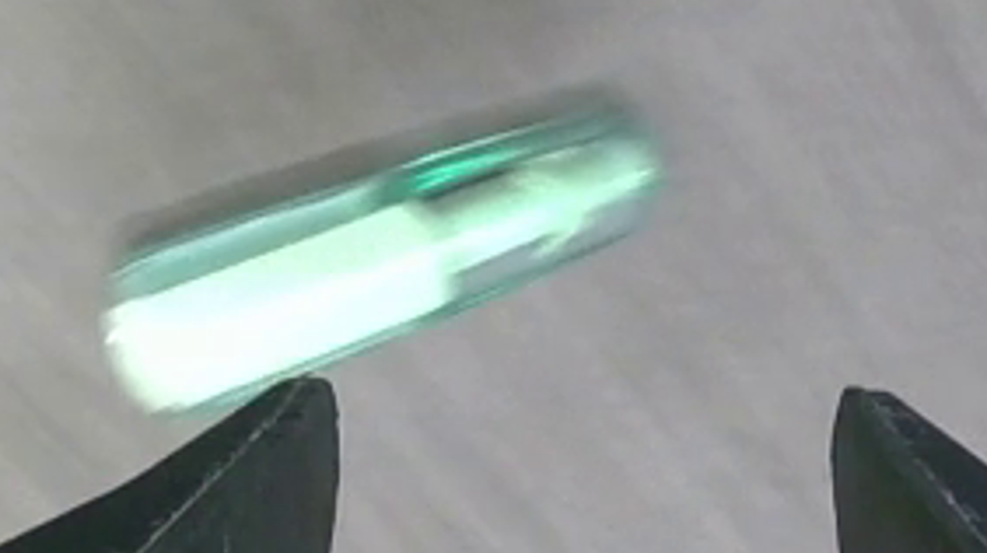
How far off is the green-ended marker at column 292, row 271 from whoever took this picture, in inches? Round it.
Roughly 8 in.
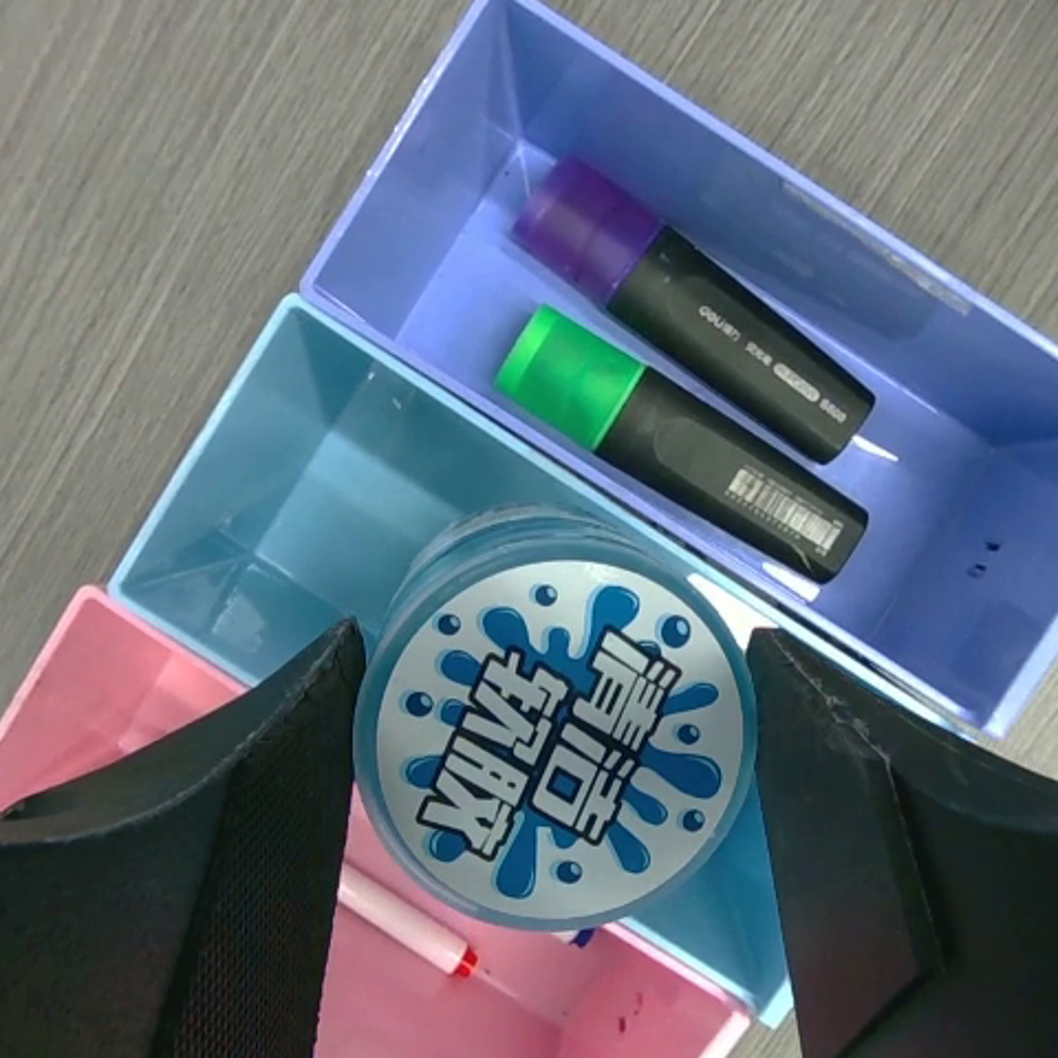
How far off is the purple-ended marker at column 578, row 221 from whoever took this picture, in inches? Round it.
Roughly 9 in.
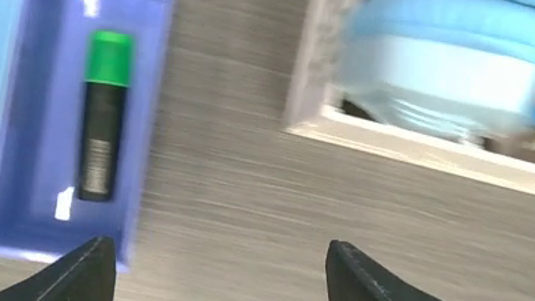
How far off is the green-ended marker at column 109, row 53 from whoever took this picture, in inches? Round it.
Roughly 13 in.
